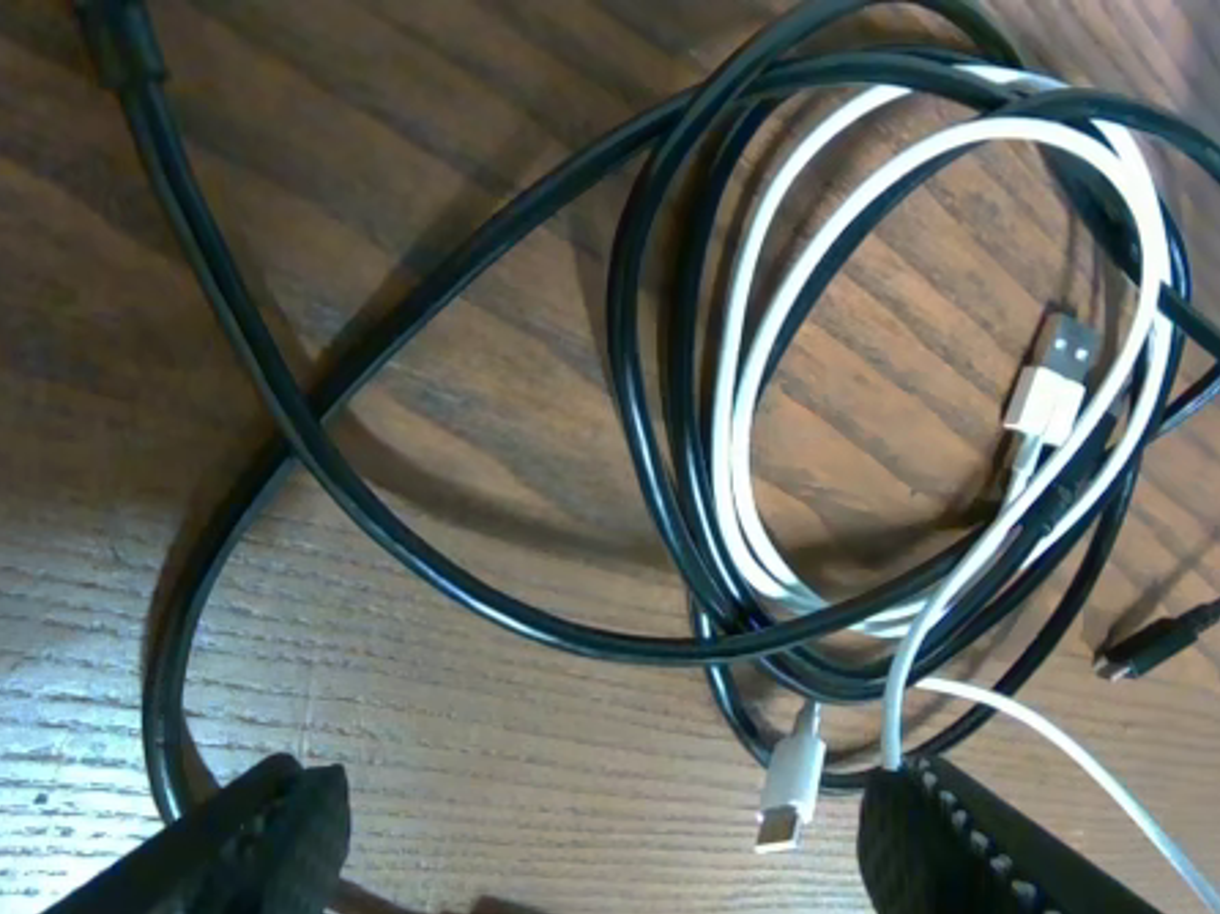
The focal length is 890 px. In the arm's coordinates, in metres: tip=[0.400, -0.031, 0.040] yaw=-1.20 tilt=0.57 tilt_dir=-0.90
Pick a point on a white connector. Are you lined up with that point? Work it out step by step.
White connector: at (800, 753)
Going straight down, the gripper lands at: (432, 631)
Offset right in the image ~ 0.067 m
Offset up in the image ~ -0.037 m
Image right, in the arm's axes = (cos(yaw), sin(yaw)) = (cos(-1.20), sin(-1.20)) = (0.362, -0.932)
Image up, in the arm's axes = (-sin(yaw), cos(yaw)) = (0.932, 0.362)
Move = offset right * image right + offset up * image up = 0.067 * (0.362, -0.932) + (-0.037) * (0.932, 0.362) = (-0.010, -0.076) m
Target = tip + move = (0.400, -0.031) + (-0.010, -0.076) = (0.390, -0.107) m
Distance to move = sqrt((-0.010)**2 + (-0.076)**2) = 0.077 m
Lined up (within 0.02 m)? 0.077 >= 0.02, so no
